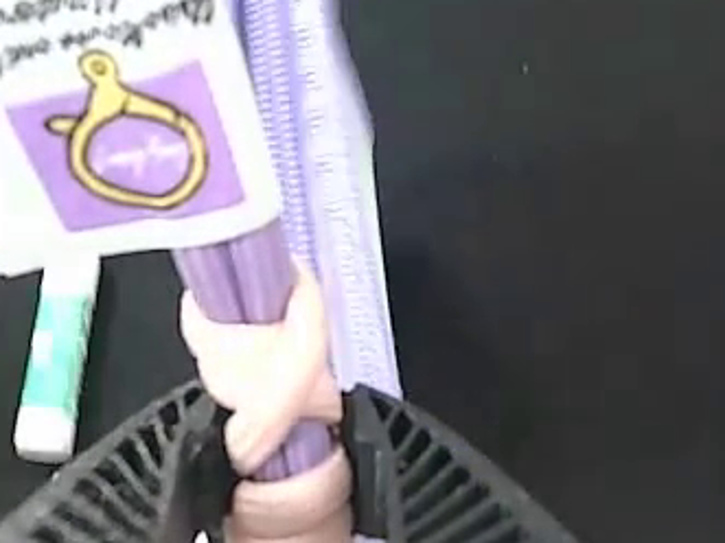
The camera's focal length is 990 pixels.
Q1. Guess how far pixel (163, 75) is from the lens.
(A) 3.6 in (B) 24.6 in (C) 6.8 in (D) 13.0 in
A1. A

Q2. Looking at this photo, what's the depth of pixel (79, 7)?
(A) 6.0 in (B) 3.4 in
A2. B

Q3. What's the range from the camera to pixel (73, 281)?
(A) 14.7 in (B) 28.4 in (C) 54.7 in
A3. A

Q4. What's the z-distance of pixel (104, 327) from the camera?
(A) 22.0 in (B) 15.1 in (C) 32.0 in
A4. B

Q5. Could you estimate how far pixel (526, 539) is from the camera?
(A) 3.9 in (B) 2.5 in
A5. A

